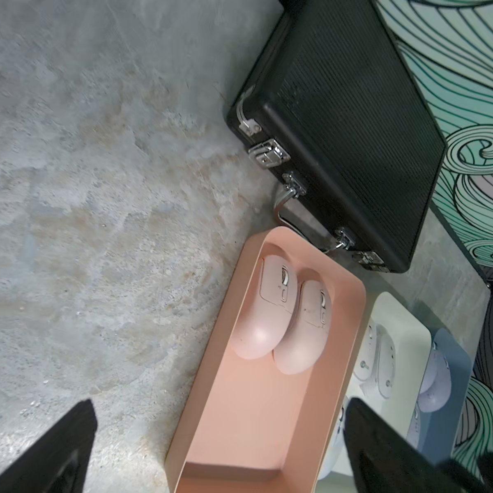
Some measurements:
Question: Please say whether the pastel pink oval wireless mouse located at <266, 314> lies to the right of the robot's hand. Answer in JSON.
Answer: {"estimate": true}

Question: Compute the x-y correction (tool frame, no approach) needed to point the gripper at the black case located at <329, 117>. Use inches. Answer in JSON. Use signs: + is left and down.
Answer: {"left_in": -4.3, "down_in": -3.0}

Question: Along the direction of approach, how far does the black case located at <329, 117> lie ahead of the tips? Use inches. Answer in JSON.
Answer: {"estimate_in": 9.5}

